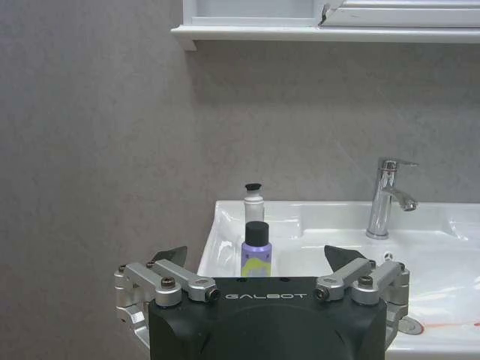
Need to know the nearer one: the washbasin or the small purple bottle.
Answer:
small purple bottle
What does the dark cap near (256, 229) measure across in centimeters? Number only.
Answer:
3.2
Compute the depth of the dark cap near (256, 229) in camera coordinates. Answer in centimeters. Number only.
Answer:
40.9
